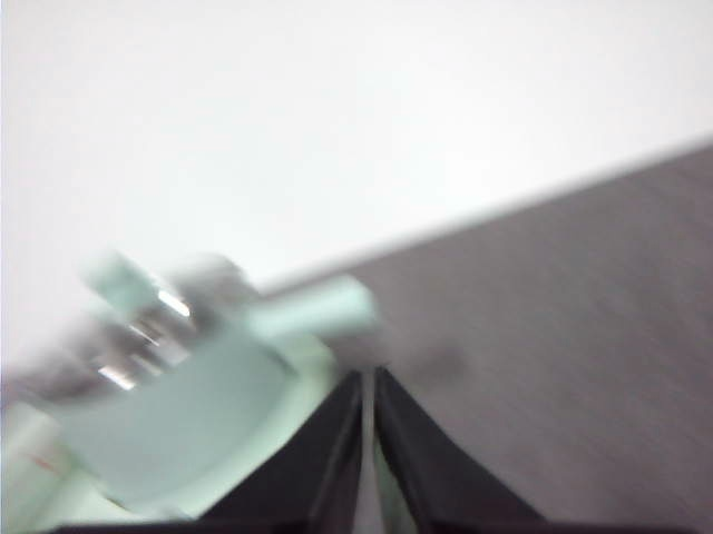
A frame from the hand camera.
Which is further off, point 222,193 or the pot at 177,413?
point 222,193
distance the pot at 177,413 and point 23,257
71.6 cm
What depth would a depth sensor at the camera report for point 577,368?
36.9 cm
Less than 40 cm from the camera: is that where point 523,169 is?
no
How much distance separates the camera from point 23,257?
84.5 cm
